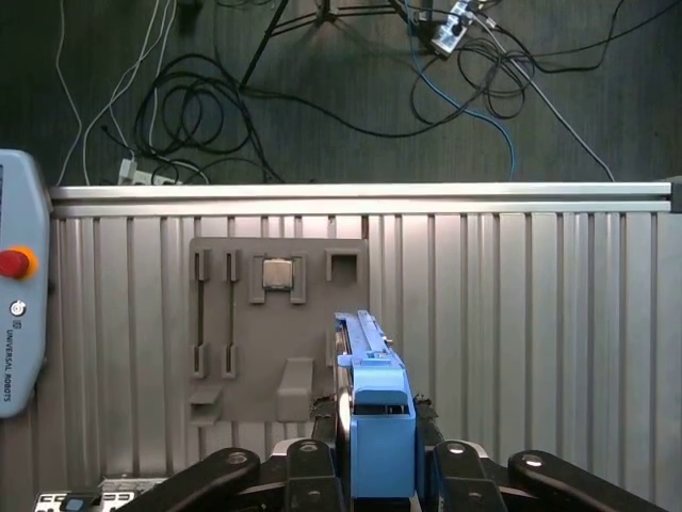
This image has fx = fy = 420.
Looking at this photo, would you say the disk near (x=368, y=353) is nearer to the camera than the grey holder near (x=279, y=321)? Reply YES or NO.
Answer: YES.
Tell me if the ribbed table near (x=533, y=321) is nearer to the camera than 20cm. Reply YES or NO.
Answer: NO.
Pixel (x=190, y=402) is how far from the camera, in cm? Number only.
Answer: 45.5
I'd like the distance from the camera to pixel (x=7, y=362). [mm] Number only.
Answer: 454
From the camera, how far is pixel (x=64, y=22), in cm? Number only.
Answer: 131.2
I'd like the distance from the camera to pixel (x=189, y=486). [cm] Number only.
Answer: 9.2
